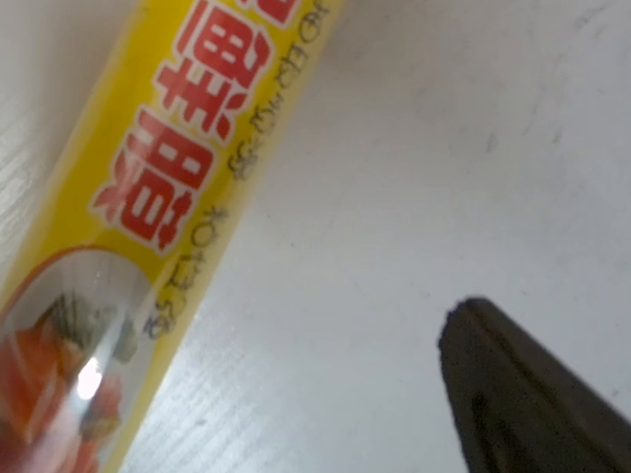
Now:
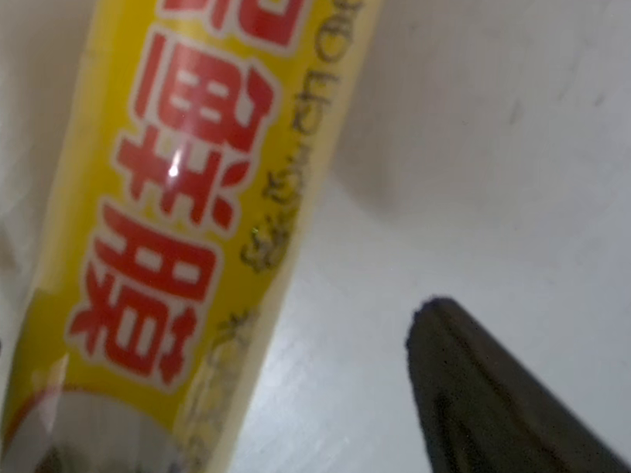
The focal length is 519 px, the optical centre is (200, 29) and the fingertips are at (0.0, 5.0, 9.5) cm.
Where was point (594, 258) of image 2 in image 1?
[558, 273]
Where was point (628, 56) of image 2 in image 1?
[577, 105]
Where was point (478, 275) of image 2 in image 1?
[458, 274]
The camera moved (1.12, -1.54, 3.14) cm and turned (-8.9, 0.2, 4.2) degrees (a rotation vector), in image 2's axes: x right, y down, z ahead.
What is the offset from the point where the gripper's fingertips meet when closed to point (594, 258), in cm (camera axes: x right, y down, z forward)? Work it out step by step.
In image 1: (558, 273)
Lens distortion: small
With the camera's turn undone = (558, 273) rotated by (8.9, -0.2, -4.2) degrees = (549, 156)
Parallax in y = 156 - 258 = -102 px
Pixels from centre = 156 - 29 = 127 px
Depth = (focal length * move down - pixels from centre * move ahead) / parallax = (519 * (-1.54) - 127 * 3.14) / (-102) = (-799.26 - 398.78) / (-102) = -1198.04 / (-102) = 11.7 cm
Right of the camera: about 8.9 cm
Down from the camera: about 4.9 cm
Offset = (right, down, depth) - fingertips = (8.9, 4.9, 11.7) - (0.0, 5.0, 9.5) = (8.9, -0.1, 2.2) cm
Would closing now pinch that exact spot? no
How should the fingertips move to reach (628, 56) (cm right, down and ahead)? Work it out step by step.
In image 1: (577, 105)
Lens distortion: small
With the camera's turn undone = (577, 105) rotated by (8.9, -0.2, -4.2) degrees = (573, -4)
Parallax in y = -4 - 56 = -60 px
Pixels from centre = -4 - 29 = -33 px
Depth = (focal length * move down - pixels from centre * move ahead) / parallax = (519 * (-1.54) - (-33) * 3.14) / (-60) = (-799.26 - (-103.62)) / (-60) = -695.64 / (-60) = 11.6 cm
Right of the camera = (x - centre x) * depth / focal length = (628 - 200) * 11.6 / 519 = 9.6 cm
Down from the camera = (y - centre y) * depth / focal length = (56 - 29) * 11.6 / 519 = 0.6 cm
Offset = (right, down, depth) - fingertips = (9.6, 0.6, 11.6) - (0.0, 5.0, 9.5) = (9.6, -4.4, 2.1) cm
Would closing now pinch that exact spot? no
